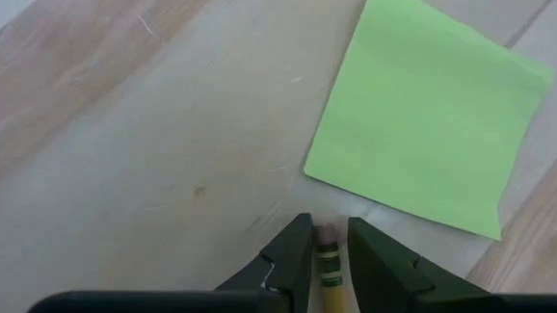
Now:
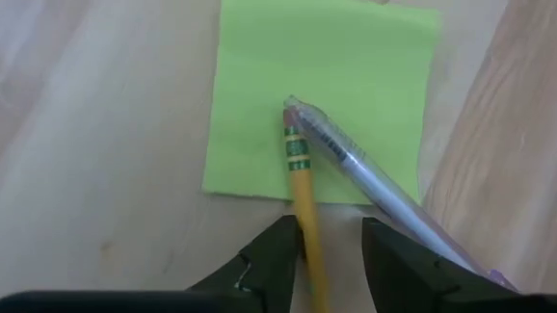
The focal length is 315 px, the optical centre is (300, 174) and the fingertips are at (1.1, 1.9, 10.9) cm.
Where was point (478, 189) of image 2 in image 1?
[549, 240]
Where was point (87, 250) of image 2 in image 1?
[181, 189]
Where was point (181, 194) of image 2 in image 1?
[282, 168]
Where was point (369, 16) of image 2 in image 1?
[495, 56]
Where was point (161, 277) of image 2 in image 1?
[242, 235]
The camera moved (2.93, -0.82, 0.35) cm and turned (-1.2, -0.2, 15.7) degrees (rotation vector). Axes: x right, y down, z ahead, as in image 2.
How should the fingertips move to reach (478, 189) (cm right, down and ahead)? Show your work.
In image 1: (549, 240)
Lens distortion: small
Corrected for the turn = (549, 240) rotated by (1.2, 0.2, -15.7) degrees = (558, 163)
Shift in x = 558 - 478 = 80 px
Pixels from centre = 558 - 300 = 258 px
Depth = (focal length * move right - pixels from centre * move ahead) / shift = (315 * 2.93 - 258 * 0.35) / 80 = (922.95 - 90.3) / 80 = 832.65 / 80 = 10.4 cm
Right of the camera = (x - centre x) * depth / focal length = (478 - 300) * 10.4 / 315 = 5.9 cm
Down from the camera = (y - centre y) * depth / focal length = (189 - 174) * 10.4 / 315 = 0.5 cm
Offset = (right, down, depth) - fingertips = (5.9, 0.5, 10.4) - (1.1, 1.9, 10.9) = (4.8, -1.4, -0.5) cm
Between the fingers? maybe
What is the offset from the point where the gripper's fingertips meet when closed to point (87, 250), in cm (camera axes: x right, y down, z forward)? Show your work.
In image 1: (181, 189)
Lens distortion: small
Corrected for the turn = (181, 189) rotated by (1.2, 0.2, -15.7) degrees = (190, 214)
Shift in x = 190 - 87 = 103 px
Pixels from centre = 190 - 300 = -110 px
Depth = (focal length * move right - pixels from centre * move ahead) / shift = (315 * 2.93 - (-110) * 0.35) / 103 = (922.95 - (-38.5)) / 103 = 961.45 / 103 = 9.3 cm
Right of the camera = (x - centre x) * depth / focal length = (87 - 300) * 9.3 / 315 = -6.3 cm
Down from the camera = (y - centre y) * depth / focal length = (250 - 174) * 9.3 / 315 = 2.2 cm
Offset = (right, down, depth) - fingertips = (-6.3, 2.2, 9.3) - (1.1, 1.9, 10.9) = (-7.4, 0.3, -1.6) cm
Between the fingers? no
